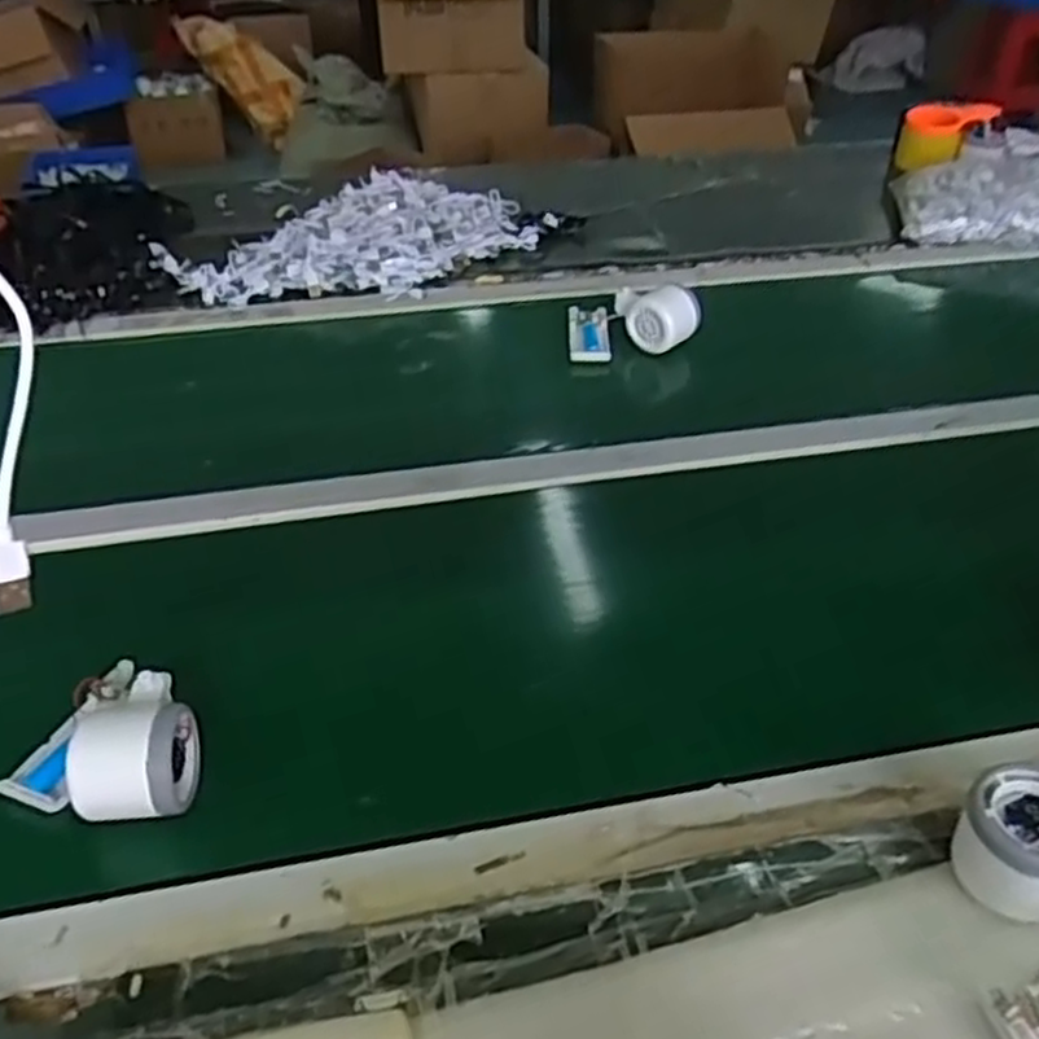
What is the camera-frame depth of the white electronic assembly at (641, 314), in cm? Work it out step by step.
Edge pixels: (568, 333), (701, 314)
Real size parallel to the image plane ≈ 13.6 cm
Size in pixels = √((701 - 568)² + (333 - 314)²) = 134 px
Focal length ≈ 950 px
Distance = focal length · real size / size in pixels = 950 · 13.6 / 134 = 96.4 cm
